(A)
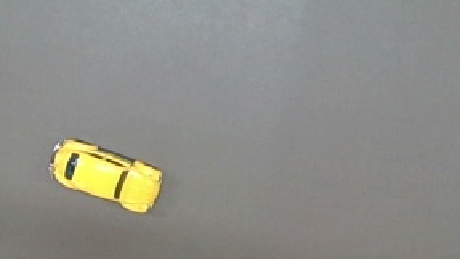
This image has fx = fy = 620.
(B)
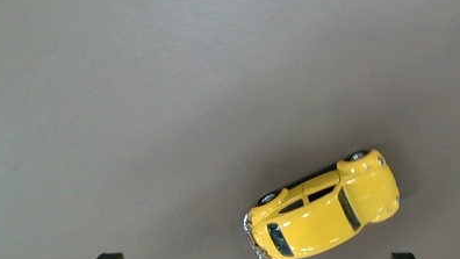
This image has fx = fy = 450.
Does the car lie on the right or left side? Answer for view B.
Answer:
right
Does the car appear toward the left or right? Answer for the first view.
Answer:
left
